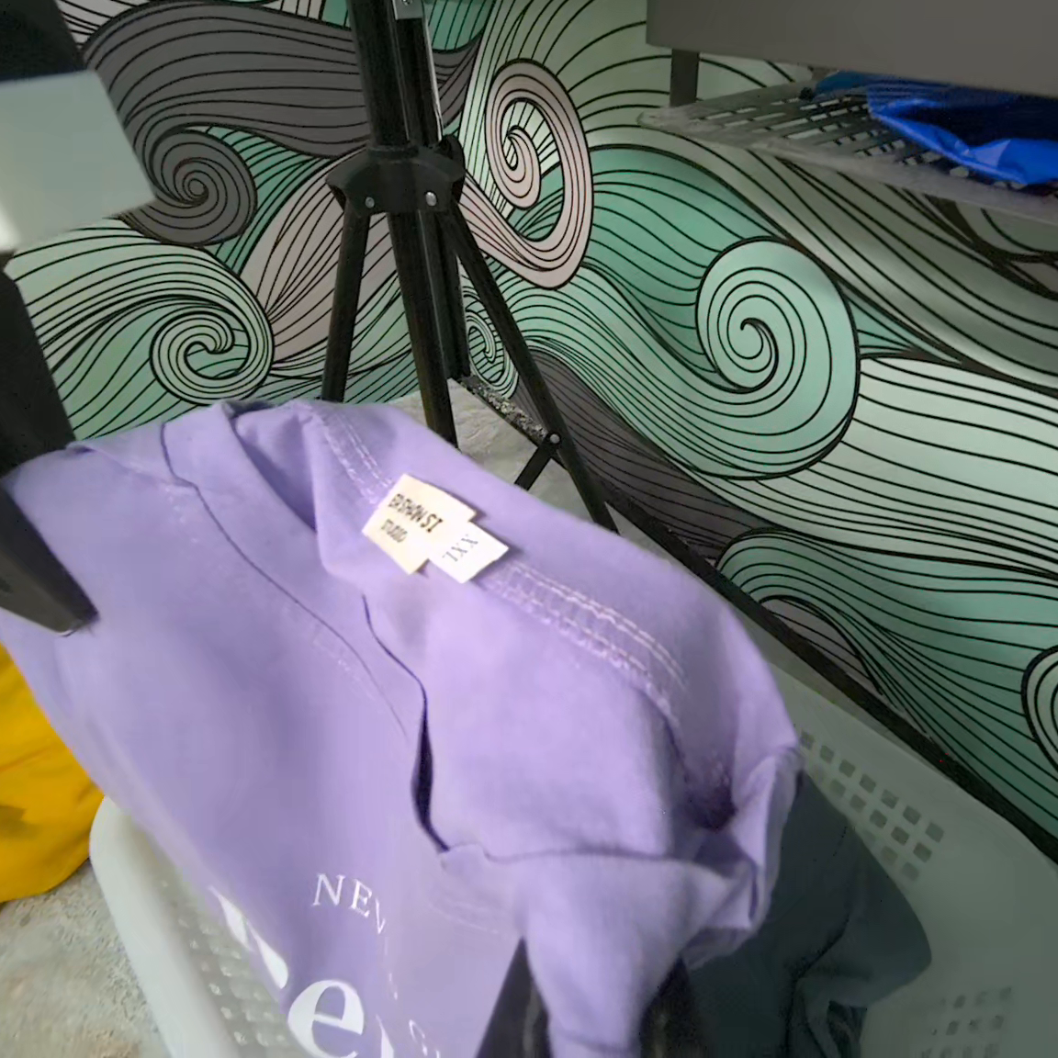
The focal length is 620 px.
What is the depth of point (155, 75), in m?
0.49
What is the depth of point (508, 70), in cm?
50.8
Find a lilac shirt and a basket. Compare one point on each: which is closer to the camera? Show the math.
Lilac shirt: pixel (263, 677), depth ≈ 15.4 cm
Basket: pixel (991, 1002), depth ≈ 25.2 cm
Compare the depths: 15.4 < 25.2
Answer: lilac shirt
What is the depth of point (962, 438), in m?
0.35
